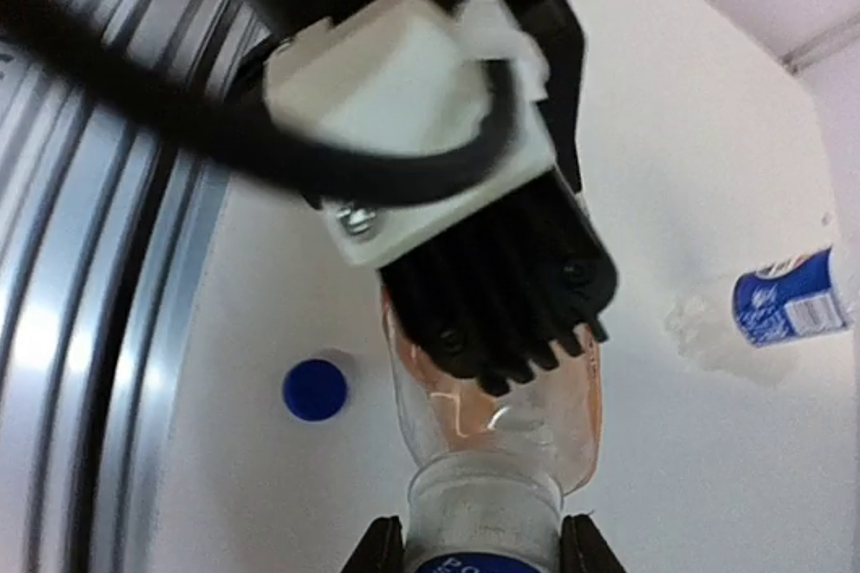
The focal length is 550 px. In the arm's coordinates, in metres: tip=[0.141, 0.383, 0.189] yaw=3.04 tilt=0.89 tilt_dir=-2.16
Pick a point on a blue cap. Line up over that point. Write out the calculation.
Blue cap: at (313, 385)
Going straight down, the gripper lands at: (480, 542)
Gap right in the picture ≈ 0.008 m (measured parallel to the ground, though from here the point appears left of the landing spot)
Gap up in the picture ≈ 0.045 m
Picture right, in the arm's axes = (cos(yaw), sin(yaw)) = (cos(3.04), sin(3.04)) = (-0.995, 0.101)
Picture up, in the arm's axes = (-sin(yaw), cos(yaw)) = (-0.101, -0.995)
Move = gap right · picture right + gap up · picture up = 0.008 · (-0.995, 0.101) + 0.045 · (-0.101, -0.995) = (-0.013, -0.044) m
Goal = tip + move = (0.141, 0.383) + (-0.013, -0.044) = (0.128, 0.339) m
Length of the move = √((-0.013)² + (-0.044)²) = 0.046 m
Lined up before the move (within 0.02 m)? 0.046 ≥ 0.02, so no
